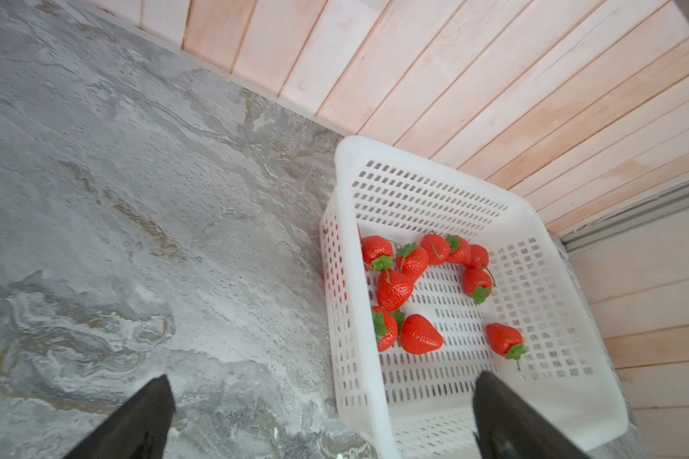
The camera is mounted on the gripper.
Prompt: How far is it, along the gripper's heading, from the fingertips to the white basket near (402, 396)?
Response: ~14.4 cm

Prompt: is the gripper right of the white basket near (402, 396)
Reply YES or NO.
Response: NO

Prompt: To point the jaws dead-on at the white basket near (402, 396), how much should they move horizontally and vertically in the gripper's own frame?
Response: right by 8.3 cm; down by 21.7 cm

